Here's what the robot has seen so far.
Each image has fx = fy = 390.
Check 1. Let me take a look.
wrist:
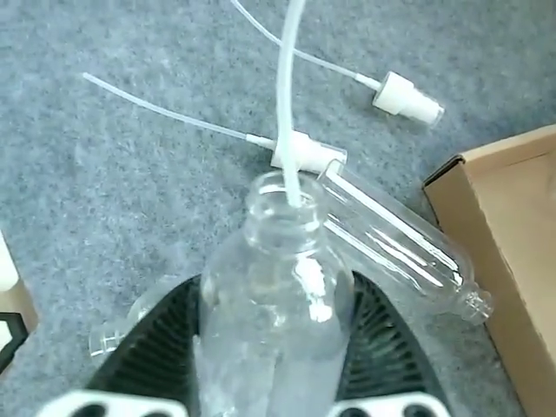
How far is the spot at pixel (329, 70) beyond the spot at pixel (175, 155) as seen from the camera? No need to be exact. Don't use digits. Three centimetres
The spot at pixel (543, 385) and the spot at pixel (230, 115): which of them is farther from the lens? The spot at pixel (230, 115)
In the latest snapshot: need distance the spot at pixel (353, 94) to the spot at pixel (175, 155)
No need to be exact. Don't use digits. Twelve centimetres
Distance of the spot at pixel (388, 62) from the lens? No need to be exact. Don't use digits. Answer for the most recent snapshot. Twenty-seven centimetres
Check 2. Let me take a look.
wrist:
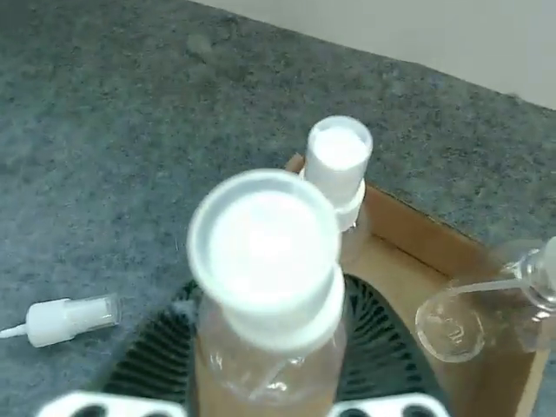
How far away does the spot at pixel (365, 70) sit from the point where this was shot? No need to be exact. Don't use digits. Thirty-one centimetres
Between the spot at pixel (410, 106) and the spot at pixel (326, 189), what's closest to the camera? The spot at pixel (326, 189)
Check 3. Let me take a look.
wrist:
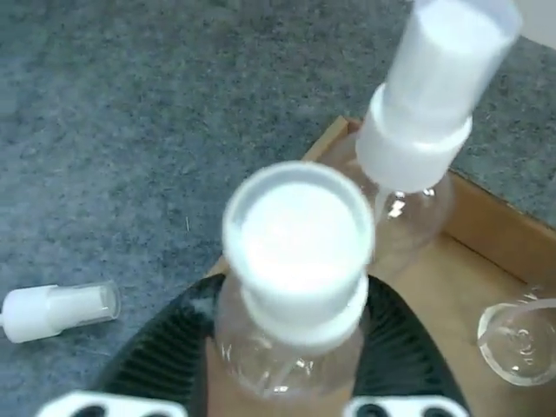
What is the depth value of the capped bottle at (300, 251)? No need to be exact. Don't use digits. Six centimetres
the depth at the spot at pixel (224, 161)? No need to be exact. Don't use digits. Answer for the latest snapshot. Twenty-two centimetres
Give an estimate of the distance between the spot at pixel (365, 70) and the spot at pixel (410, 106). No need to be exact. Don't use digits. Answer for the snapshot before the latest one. Five centimetres
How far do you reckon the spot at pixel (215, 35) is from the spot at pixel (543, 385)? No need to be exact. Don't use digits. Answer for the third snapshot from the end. Twenty-seven centimetres
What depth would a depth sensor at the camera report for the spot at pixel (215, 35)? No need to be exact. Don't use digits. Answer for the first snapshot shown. Twenty-five centimetres
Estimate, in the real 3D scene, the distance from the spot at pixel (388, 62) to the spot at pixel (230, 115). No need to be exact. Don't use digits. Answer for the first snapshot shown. Twelve centimetres
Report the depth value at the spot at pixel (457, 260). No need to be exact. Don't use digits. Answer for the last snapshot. Nineteen centimetres
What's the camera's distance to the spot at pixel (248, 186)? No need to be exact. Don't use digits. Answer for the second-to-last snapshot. Seven centimetres
